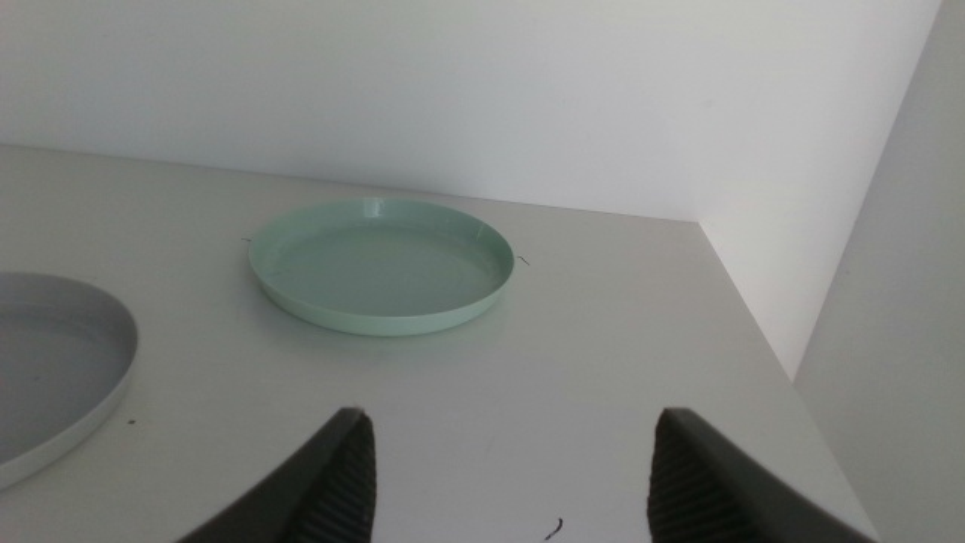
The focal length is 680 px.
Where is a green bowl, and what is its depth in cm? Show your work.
Location: (385, 269)
Endpoints: (249, 257), (511, 276)
Span in pixels = √((511 − 249)² + (276 − 257)²) = 263 px
True span ≈ 17.9 cm
Depth = focal length × true span / span in pixels = 680 × 17.9 / 263 = 46.3 cm
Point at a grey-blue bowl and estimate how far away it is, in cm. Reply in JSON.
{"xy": [45, 379], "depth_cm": 35.4}
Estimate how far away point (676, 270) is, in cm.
55.2
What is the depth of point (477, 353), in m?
0.42
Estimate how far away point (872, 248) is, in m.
0.61
